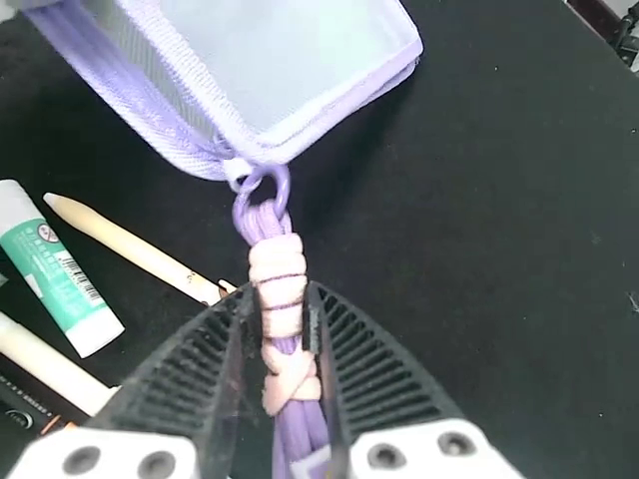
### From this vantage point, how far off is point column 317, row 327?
Approx. 122 millimetres.

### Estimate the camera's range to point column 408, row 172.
Approx. 275 millimetres.

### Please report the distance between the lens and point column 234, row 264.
Approx. 228 millimetres.

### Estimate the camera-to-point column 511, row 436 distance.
Approx. 257 millimetres.

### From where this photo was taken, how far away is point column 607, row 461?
Approx. 273 millimetres.

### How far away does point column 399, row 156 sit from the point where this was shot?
Approx. 276 millimetres.

